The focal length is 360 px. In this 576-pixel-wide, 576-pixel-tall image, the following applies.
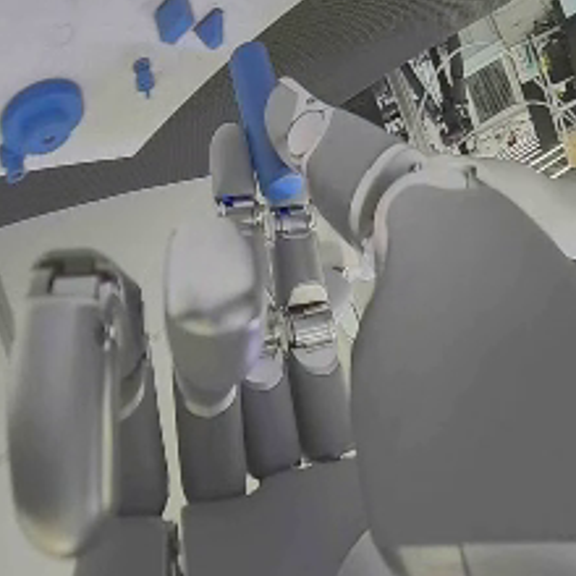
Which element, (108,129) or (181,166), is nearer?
(108,129)

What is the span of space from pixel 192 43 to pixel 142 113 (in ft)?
0.31

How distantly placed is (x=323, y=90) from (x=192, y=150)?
0.22 m

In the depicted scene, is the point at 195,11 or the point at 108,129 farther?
the point at 108,129

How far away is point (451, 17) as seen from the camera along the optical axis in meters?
0.43

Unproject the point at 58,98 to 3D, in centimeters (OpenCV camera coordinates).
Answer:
(-16.1, -9.7, 20.7)

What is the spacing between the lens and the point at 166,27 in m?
0.19

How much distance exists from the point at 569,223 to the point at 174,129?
47.6cm

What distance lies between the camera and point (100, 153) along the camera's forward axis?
0.35m

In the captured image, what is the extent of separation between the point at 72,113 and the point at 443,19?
1.629 ft

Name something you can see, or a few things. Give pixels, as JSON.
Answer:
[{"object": "slim blue peg", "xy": [255, 129]}]

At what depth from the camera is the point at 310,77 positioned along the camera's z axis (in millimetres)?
459

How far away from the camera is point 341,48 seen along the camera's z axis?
1.343 ft

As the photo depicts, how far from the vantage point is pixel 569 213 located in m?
0.32

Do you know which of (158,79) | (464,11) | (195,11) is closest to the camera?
(195,11)

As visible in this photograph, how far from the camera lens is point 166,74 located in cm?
27.7

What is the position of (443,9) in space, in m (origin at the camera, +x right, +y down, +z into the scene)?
(0.205, -0.312, 0.396)

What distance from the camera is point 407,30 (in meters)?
0.43
